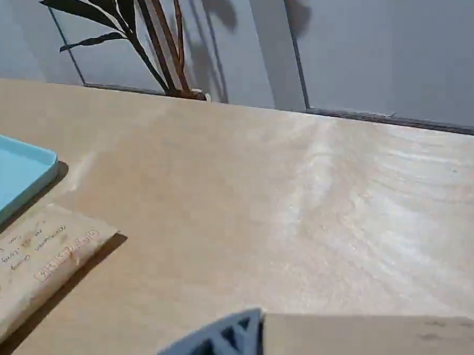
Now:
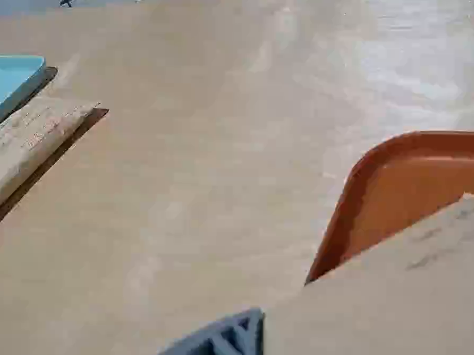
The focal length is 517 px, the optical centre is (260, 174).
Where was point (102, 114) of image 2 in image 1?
[120, 242]
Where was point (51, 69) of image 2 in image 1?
[62, 166]
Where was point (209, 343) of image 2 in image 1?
on the gripper
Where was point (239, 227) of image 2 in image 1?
out of view
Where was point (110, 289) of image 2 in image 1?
out of view
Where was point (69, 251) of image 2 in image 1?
out of view
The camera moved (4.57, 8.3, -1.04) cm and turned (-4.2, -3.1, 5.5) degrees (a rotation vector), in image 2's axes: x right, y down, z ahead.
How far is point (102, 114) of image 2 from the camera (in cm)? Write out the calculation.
Match in image 1: (120, 242)
Lens distortion: small
Without the rotation = (120, 242) rotated by (4.2, 3.1, -5.5) degrees = (156, 215)
Disparity in y = 215 - 114 = 101 px
Pixels from centre = 215 - 174 = 41 px
Depth = (focal length × move down - pixels from centre × move ahead) / disparity = (517 × 8.3 - 41 × (-1.04)) / 101 = (4291.1 - (-42.64)) / 101 = 4333.74 / 101 = 42.9 cm
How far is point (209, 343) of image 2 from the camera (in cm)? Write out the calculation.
Match in image 1: it moves with the camera, so can't triangulate
Depth by eye ≈ 10.3 cm
